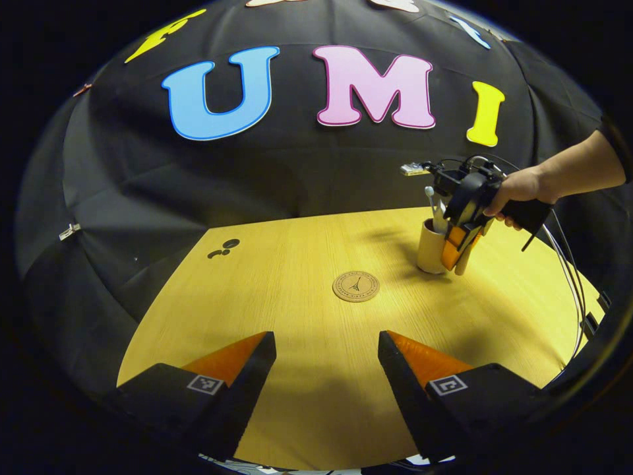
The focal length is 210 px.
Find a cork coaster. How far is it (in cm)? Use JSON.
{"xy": [356, 286], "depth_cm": 38.9}
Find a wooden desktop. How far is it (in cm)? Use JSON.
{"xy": [316, 369], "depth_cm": 24.4}
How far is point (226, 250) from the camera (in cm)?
53.7
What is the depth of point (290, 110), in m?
0.434
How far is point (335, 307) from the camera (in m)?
0.348
